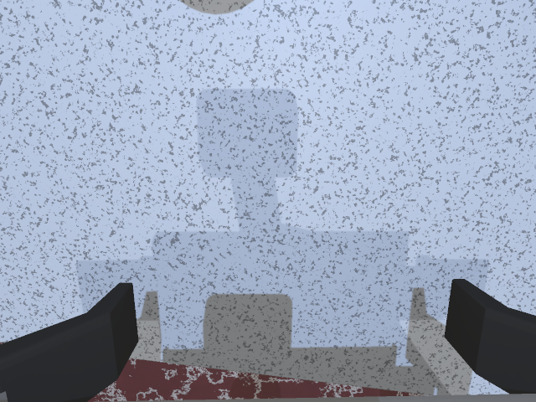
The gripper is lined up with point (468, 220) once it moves 0.065 m to the right and 0.021 m up.
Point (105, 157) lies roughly 0.081 m from the fingertips.
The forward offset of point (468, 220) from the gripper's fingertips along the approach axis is 0.023 m.
